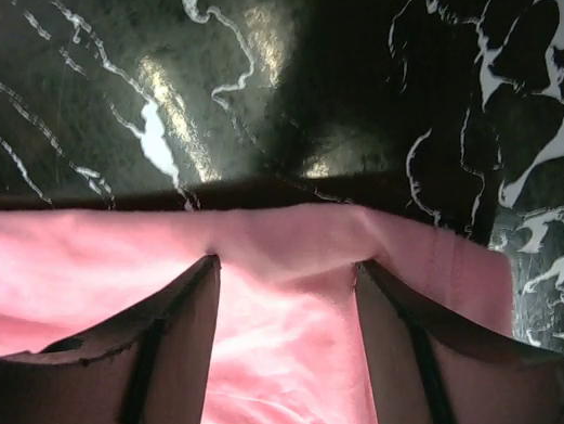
nearer to lens (pixel (424, 331) / pixel (424, 61)): Pixel (424, 331).
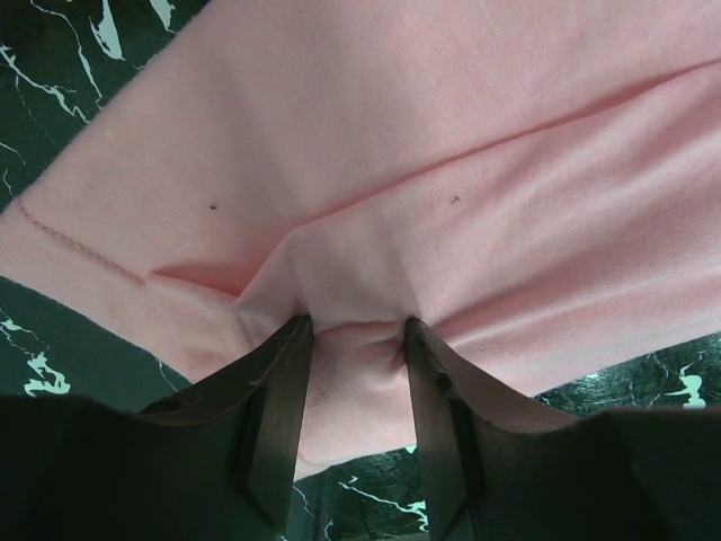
nearer to lens (pixel (207, 233) / pixel (328, 81)): Pixel (328, 81).
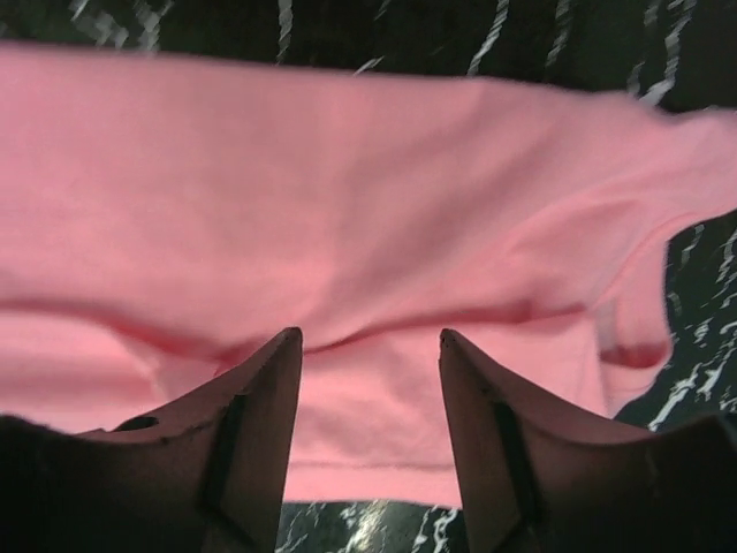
nearer to lens (pixel (470, 485) / pixel (457, 85)): Pixel (470, 485).
